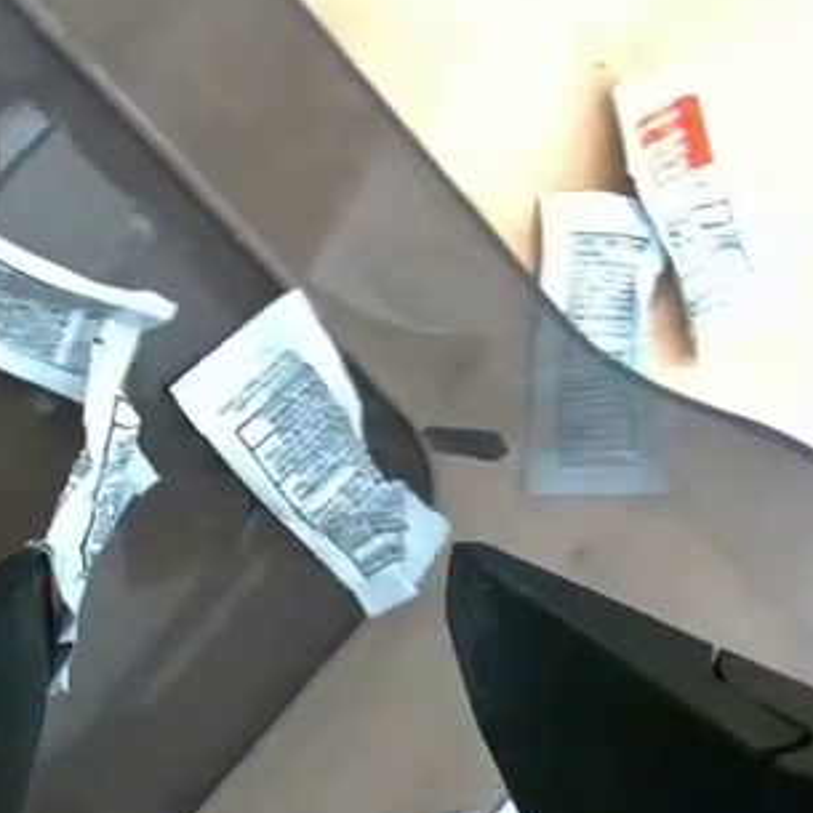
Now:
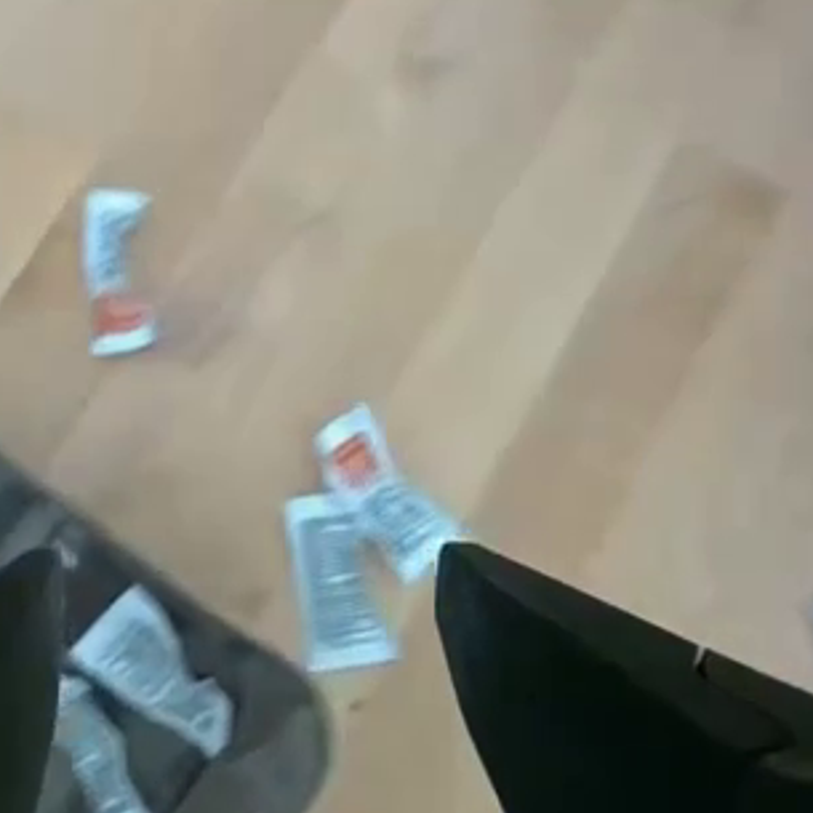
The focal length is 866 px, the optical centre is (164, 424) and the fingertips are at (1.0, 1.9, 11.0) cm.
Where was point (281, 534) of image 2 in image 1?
[534, 250]
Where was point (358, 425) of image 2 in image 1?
[687, 85]
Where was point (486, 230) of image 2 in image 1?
out of view
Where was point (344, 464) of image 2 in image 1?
[653, 144]
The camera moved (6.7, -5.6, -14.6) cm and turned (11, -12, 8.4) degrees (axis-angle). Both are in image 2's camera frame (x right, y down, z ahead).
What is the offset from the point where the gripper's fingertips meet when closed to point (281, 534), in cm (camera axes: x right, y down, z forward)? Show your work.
Same point in image 1: (534, 250)
Lens distortion: small
Without the rotation = (534, 250) rotated by (-11, 12, -8.4) degrees = (737, 338)
Disparity in x = 737 - 281 = 456 px
Pixels from centre = 737 - 164 = 573 px
Depth = (focal length · move right - pixels from centre · move ahead) / disparity = (866 · 6.7 - 573 · (-14.6)) / 456 = (5802.2 - (-8365.8)) / 456 = 14168 / 456 = 31.1 cm
Right of the camera = (x - centre x) · depth / focal length = (281 - 164) · 31.1 / 866 = 4.2 cm
Down from the camera = (y - centre y) · depth / focal length = (534 - 424) · 31.1 / 866 = 4.0 cm
From the fingertips = (right, down, depth) - fingertips = (4.2, 4.0, 31.1) - (1.0, 1.9, 11.0) = (3.2, 2.1, 20.1) cm
Between the fingers? no
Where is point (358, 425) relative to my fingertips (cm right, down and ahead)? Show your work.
Same point in image 1: (687, 85)
Lens distortion: small
Without the rotation = (687, 85) rotated by (-11, 12, -8.4) degrees = (872, 137)
Disparity in x = 872 - 358 = 514 px
Pixels from centre = 872 - 164 = 708 px
Depth = (focal length · move right - pixels from centre · move ahead) / disparity = (866 · 6.7 - 708 · (-14.6)) / 514 = (5802.2 - (-10336.8)) / 514 = 16139 / 514 = 31.4 cm
Right of the camera = (x - centre x) · depth / focal length = (358 - 164) · 31.4 / 866 = 7.0 cm
Down from the camera = (y - centre y) · depth / focal length = (425 - 424) · 31.4 / 866 = 0.0 cm
From the fingertips = (right, down, depth) - fingertips = (7.0, 0.0, 31.4) - (1.0, 1.9, 11.0) = (6.0, -1.9, 20.4) cm
Between the fingers? no
